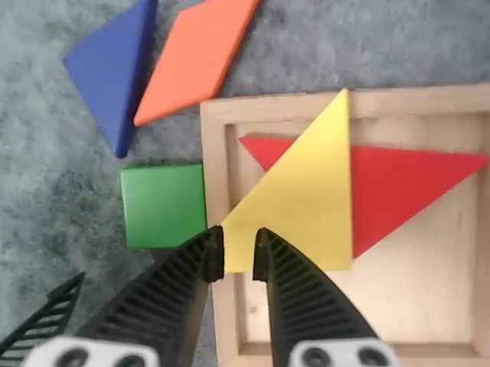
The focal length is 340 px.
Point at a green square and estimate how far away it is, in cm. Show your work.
Position in the image: (164, 202)
Endpoints: (161, 166), (166, 247)
Apparent size = sqrt((166 - 161)**2 + (247 - 166)**2) = 81 px
True size ~ 3.5 cm
Distance = focal length * true size / apparent size = 340 * 3.5 / 81 = 14.7 cm
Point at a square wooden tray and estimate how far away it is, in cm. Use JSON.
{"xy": [419, 287], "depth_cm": 14.9}
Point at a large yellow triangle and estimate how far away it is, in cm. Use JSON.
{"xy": [300, 200], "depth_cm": 13.3}
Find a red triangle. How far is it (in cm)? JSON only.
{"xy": [395, 181], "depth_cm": 13.5}
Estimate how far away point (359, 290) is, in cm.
15.1
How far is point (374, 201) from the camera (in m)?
0.137
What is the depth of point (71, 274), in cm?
16.5
